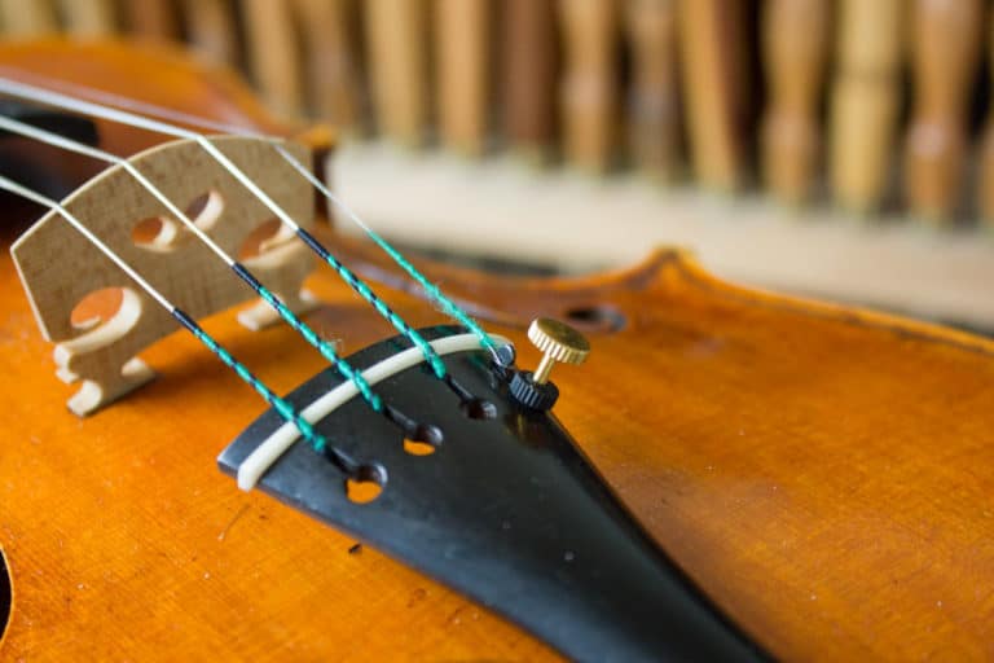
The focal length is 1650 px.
Please identify which of the violin bridge seen at column 161, row 258 and the gold colored screw is nearest the camera.
Answer:
the gold colored screw
Could you estimate how far pixel column 82, row 254 is from the camera? Roughly is fine. Say it as you would aloud.
Answer:
nine inches
pixel column 479, row 508 vs pixel column 199, row 235, which is further away
Answer:
pixel column 199, row 235
